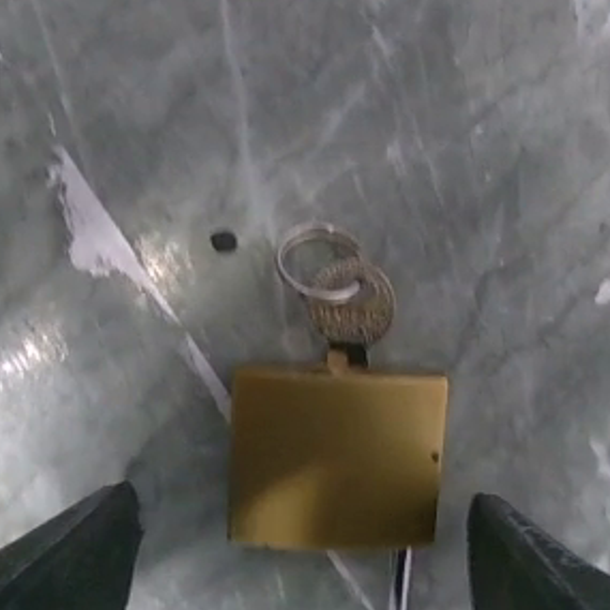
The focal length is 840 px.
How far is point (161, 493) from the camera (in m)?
0.15
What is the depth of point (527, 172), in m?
0.15
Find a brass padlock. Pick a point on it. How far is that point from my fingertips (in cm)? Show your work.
Where the fingertips would meet: at (302, 509), depth ≈ 14.9 cm
Brass padlock: at (334, 467), depth ≈ 14.2 cm
Forward = object depth - fingertip depth = 14.2 - 14.9 = -0.7 cm
Right of the fingertips ≈ 0.6 cm
Down from the fingertips ≈ -0.8 cm
Straight-line distance = √(forward² + right² + down²) = √((-0.7)² + 0.6² + (-0.8)²) = 1.2 cm
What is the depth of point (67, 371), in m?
0.15
